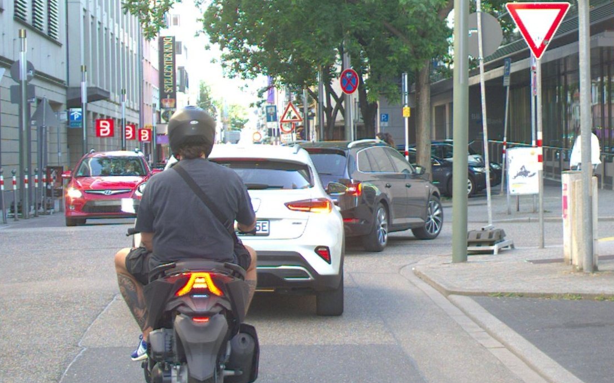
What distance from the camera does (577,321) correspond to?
51.4 ft

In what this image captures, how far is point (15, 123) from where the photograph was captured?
178 ft

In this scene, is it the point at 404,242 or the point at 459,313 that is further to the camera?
the point at 404,242

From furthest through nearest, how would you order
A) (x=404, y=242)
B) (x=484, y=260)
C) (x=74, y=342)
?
(x=404, y=242) → (x=484, y=260) → (x=74, y=342)

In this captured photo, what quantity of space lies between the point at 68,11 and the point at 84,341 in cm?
5539

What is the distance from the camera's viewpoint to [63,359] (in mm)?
13611

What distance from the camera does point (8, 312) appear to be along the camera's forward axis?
17095 millimetres

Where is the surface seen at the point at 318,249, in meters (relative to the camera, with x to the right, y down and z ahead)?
(0.09, 0.47, 15.73)

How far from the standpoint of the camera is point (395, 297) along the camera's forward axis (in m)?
18.6

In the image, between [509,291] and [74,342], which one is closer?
[74,342]

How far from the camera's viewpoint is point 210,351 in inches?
380

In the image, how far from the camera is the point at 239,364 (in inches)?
386

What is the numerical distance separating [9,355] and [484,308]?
16.6 feet

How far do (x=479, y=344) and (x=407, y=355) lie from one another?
905 millimetres

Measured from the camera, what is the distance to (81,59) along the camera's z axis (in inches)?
2869

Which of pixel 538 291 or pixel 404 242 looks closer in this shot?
pixel 538 291

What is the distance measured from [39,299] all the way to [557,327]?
550cm

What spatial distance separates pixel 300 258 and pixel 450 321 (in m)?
1.51

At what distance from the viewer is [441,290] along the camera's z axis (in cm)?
1975

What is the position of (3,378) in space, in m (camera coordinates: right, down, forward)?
(-1.98, 1.21, 12.48)

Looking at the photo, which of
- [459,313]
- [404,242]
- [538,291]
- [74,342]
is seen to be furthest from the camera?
[404,242]

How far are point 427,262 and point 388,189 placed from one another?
57.8 inches

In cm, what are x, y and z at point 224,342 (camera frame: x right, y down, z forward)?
(-42, 76, 965)
